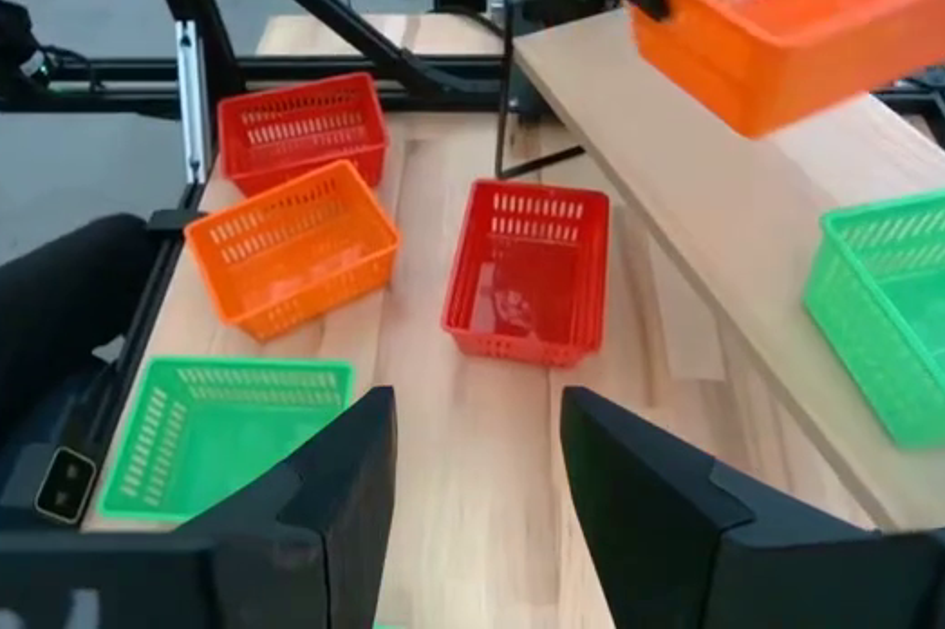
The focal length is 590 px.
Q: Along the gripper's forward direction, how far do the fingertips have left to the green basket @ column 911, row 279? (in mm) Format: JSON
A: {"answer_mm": 204}
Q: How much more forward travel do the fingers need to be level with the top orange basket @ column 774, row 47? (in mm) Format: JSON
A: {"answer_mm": 158}
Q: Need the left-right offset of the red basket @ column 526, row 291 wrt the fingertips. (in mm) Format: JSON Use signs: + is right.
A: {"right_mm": 67}
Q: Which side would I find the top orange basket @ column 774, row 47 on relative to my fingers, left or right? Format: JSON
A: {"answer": "right"}
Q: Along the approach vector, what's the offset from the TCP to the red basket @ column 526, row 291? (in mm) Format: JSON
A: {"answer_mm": 376}
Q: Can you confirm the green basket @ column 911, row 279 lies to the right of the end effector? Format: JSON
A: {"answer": true}
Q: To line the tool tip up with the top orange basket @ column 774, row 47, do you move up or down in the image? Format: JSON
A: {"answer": "up"}
